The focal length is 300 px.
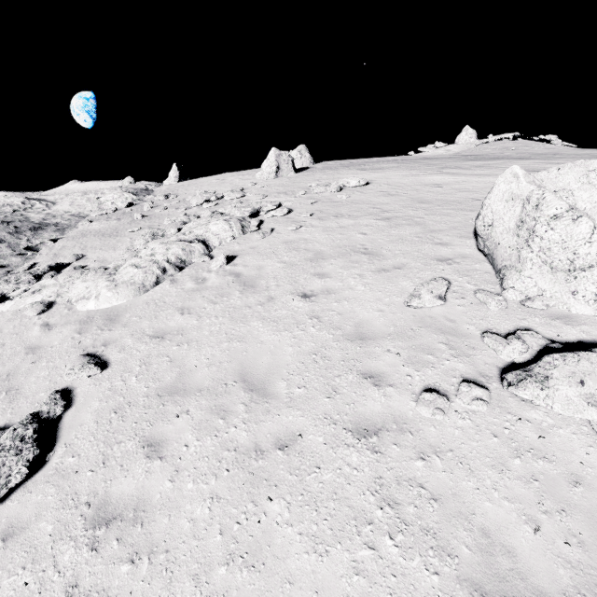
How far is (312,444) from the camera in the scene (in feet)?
15.9

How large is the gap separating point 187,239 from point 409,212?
947 centimetres

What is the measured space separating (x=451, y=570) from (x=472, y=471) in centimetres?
124

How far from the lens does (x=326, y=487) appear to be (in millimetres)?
4316

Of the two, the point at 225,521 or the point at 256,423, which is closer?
the point at 225,521

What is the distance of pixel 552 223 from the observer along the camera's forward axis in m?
6.08

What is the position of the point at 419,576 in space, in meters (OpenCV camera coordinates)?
(1.39, 3.20, 3.43)

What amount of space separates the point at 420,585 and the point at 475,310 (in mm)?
5327

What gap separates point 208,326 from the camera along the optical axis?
26.1ft

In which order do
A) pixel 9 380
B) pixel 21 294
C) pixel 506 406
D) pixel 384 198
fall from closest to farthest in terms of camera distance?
pixel 506 406
pixel 9 380
pixel 21 294
pixel 384 198

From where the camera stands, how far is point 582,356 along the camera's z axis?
191 inches

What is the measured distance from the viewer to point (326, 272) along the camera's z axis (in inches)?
368

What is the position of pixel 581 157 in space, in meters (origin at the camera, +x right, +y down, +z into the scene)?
(19.43, -9.70, 20.48)

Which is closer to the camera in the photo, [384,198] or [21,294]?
[21,294]

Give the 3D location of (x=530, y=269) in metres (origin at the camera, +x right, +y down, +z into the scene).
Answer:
(5.15, -0.65, 6.63)

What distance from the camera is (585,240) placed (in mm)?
5797

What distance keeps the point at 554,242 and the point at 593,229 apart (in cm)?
61

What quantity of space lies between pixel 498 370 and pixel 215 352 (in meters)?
5.83

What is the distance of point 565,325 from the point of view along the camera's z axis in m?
6.09

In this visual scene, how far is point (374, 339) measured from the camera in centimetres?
661

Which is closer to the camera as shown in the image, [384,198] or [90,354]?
[90,354]

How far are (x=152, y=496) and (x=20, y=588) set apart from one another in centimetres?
171

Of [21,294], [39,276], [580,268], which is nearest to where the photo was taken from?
[580,268]
